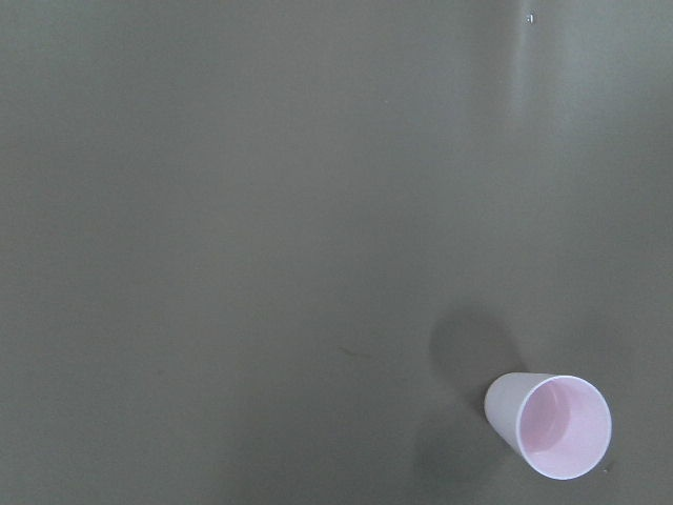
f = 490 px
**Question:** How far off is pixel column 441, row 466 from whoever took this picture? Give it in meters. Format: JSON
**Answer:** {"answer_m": 0.43}

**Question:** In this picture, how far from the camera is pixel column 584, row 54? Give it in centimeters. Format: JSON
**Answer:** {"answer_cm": 49}

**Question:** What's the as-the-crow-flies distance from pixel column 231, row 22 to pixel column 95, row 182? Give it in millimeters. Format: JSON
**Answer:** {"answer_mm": 189}

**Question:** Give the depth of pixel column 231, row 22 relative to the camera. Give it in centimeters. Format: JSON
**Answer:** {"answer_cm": 45}

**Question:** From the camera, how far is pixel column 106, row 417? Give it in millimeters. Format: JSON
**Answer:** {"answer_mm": 403}

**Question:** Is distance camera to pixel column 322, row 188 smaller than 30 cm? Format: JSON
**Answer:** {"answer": false}

